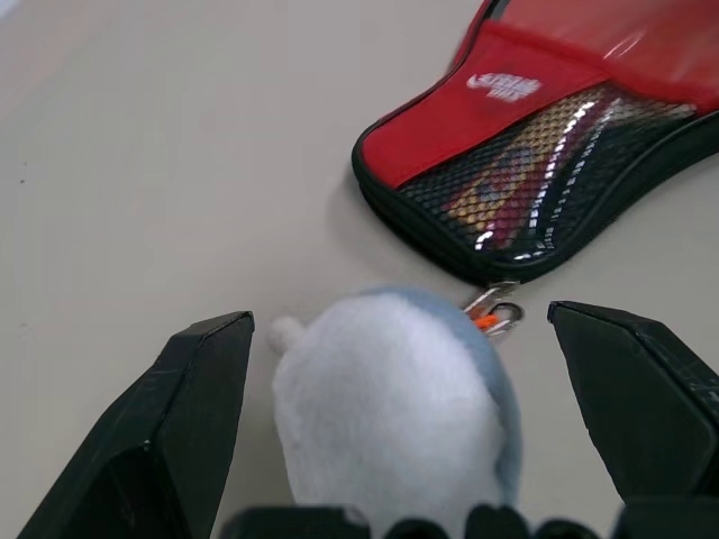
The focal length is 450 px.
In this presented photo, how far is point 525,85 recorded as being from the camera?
0.198 m

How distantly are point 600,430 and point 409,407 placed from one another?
1.47 inches

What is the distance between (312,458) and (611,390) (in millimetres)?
63

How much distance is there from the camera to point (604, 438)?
0.275 ft

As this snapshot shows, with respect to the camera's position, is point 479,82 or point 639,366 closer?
point 639,366

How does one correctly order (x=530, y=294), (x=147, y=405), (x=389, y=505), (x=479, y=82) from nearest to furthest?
(x=147, y=405) → (x=389, y=505) → (x=530, y=294) → (x=479, y=82)

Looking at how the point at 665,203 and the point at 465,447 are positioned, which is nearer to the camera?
the point at 465,447

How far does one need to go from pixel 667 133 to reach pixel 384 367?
154 millimetres

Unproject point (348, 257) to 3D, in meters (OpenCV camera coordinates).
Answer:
(-0.004, -0.006, 0.179)

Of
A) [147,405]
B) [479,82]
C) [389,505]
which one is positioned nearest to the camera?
[147,405]

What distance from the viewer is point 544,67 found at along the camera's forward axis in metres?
0.200

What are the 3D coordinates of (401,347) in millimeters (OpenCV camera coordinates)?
(9, 16, 95)

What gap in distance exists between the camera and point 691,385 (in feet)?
0.209

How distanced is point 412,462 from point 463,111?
16.2 centimetres

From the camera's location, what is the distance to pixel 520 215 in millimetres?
166

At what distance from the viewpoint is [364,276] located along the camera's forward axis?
17.3 cm

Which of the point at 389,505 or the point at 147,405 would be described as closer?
the point at 147,405

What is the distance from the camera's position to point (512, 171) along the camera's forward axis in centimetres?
17.6

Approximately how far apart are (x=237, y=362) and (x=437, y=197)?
11.2cm

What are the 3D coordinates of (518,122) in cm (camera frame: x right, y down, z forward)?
(6.8, -6.4, 18.7)

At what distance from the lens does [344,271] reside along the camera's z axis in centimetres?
17.6

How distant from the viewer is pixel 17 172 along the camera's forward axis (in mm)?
254

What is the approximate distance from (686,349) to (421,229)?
0.113 meters
